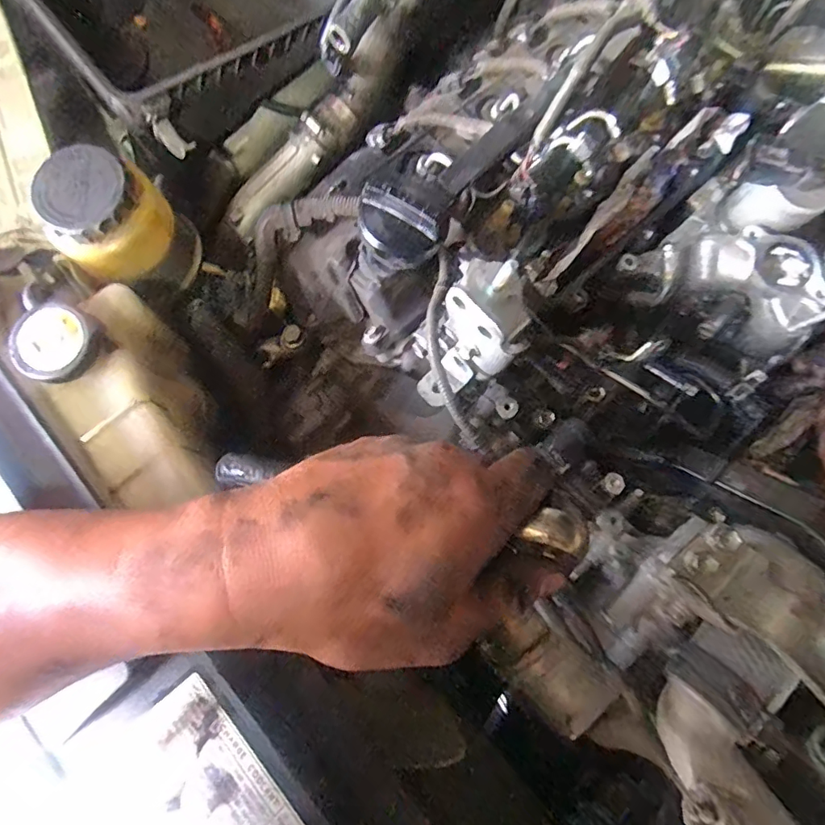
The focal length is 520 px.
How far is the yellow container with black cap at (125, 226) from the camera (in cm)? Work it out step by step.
Opposite edges: (50, 153), (186, 289)
Actual size ≈ 14.6 cm
Size in the image = sqrt((186 - 50)^2 + (289 - 153)^2) = 192 px
Depth = focal length * actual size / size in the image = 520 * 14.6 / 192 = 39.5 cm
